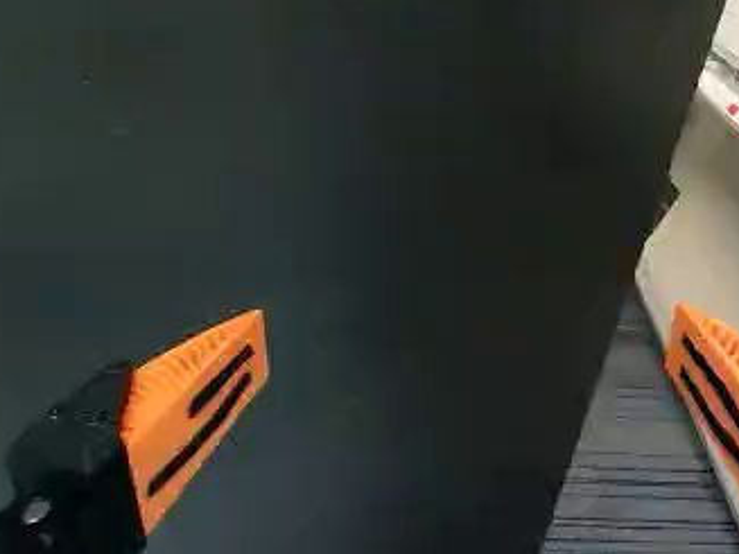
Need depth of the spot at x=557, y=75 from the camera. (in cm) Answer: approximately 28.6 centimeters
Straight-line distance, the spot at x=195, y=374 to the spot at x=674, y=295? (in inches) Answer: approximately 53.3 inches
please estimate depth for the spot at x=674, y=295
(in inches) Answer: approximately 49.3 inches
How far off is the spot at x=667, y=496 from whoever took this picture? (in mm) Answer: approximately 1001 millimeters
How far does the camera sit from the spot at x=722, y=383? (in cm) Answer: approximately 14.1 centimeters
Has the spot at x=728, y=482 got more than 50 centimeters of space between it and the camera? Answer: yes
